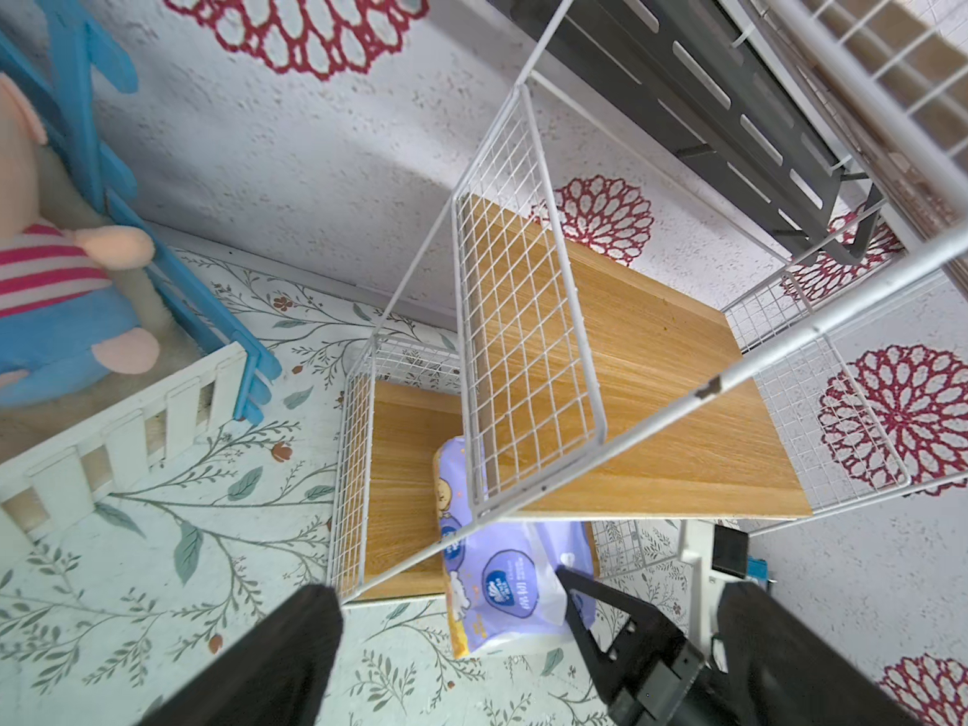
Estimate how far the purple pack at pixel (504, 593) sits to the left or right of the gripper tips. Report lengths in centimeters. left 2.5 cm
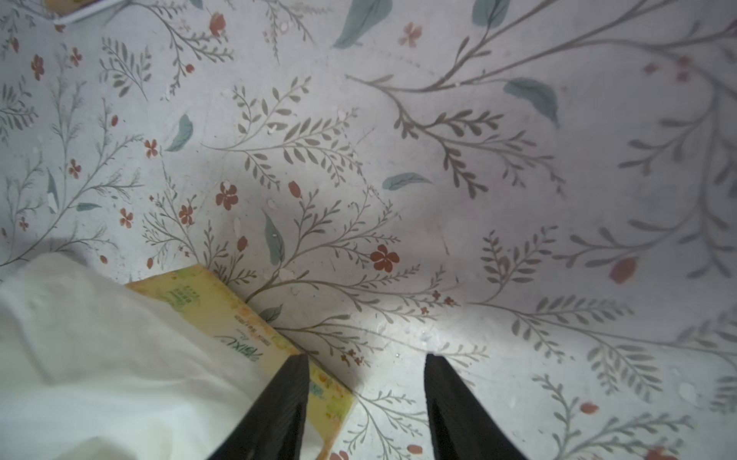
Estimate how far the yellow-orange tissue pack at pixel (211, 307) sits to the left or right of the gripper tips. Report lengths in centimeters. left 8.6 cm
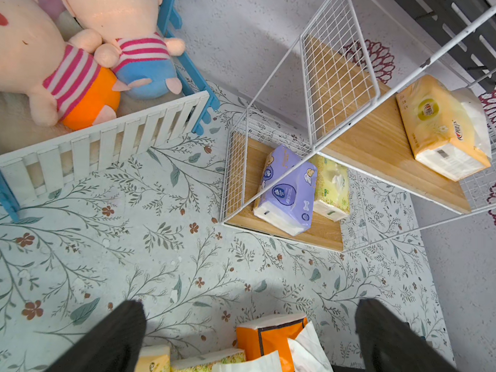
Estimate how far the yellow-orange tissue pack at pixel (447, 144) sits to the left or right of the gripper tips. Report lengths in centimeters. right 24.5 cm
